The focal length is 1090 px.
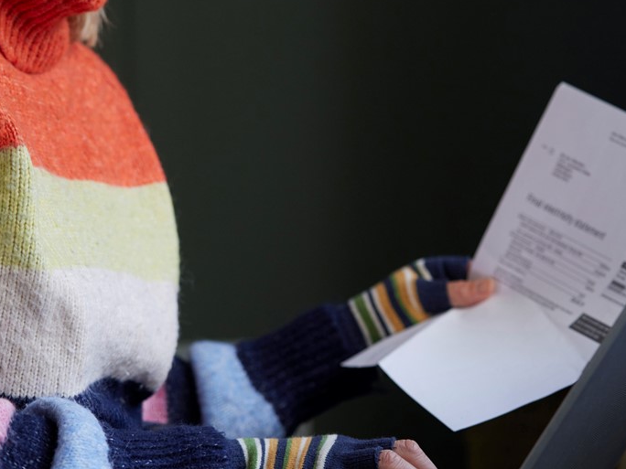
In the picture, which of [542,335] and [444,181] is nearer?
[542,335]

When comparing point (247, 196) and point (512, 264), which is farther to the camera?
point (247, 196)

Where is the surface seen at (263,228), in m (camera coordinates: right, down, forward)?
(-0.09, -0.01, 2.07)

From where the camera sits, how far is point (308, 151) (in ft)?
6.69

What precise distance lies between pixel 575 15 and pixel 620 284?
91 cm

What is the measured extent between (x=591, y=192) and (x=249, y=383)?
438 mm

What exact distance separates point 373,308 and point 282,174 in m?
0.82

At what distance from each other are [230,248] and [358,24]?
19.1 inches

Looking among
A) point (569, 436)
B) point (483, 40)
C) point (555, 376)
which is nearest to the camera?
point (569, 436)

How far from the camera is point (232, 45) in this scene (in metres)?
2.07

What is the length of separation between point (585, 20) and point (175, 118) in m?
0.78

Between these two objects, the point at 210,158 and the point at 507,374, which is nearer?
the point at 507,374

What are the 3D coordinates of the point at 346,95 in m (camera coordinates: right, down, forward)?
(0.06, -0.26, 2.01)

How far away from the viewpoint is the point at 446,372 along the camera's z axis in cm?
109

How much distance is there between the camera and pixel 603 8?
1.89 metres

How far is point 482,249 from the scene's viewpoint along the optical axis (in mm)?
1246

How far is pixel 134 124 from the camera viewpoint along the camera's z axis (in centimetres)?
127

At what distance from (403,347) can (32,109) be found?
43 cm

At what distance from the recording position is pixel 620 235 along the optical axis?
1.12 meters

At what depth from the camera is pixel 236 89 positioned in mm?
2074

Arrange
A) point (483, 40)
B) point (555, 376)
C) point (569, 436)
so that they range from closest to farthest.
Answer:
1. point (569, 436)
2. point (555, 376)
3. point (483, 40)

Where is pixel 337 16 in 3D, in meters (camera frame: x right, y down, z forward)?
(0.05, -0.40, 2.01)

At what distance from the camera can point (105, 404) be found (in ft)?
3.12
